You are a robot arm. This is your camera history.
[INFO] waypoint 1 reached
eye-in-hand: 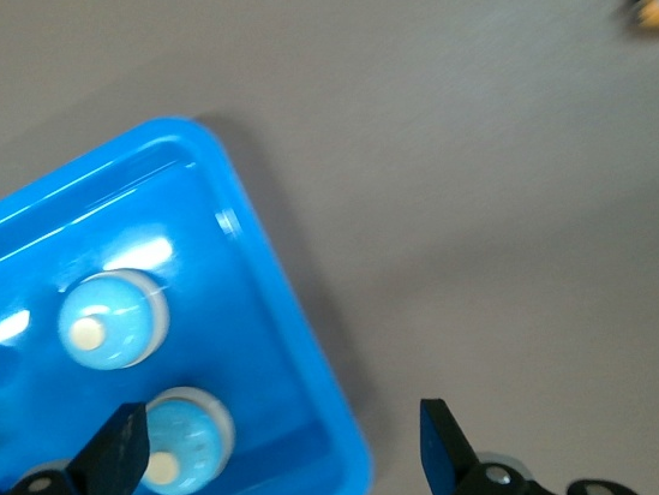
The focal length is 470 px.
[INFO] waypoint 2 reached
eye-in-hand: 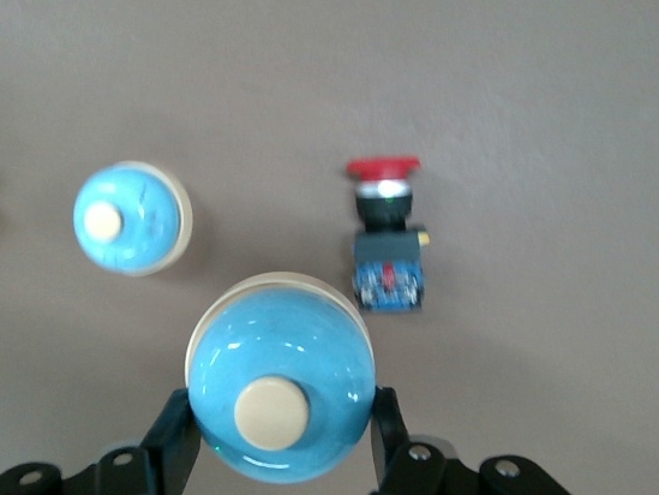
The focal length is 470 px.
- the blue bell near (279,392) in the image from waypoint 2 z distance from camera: 12.1 cm
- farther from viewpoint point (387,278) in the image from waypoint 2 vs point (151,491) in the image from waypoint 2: point (387,278) in the image from waypoint 2
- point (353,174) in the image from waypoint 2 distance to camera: 25.7 cm
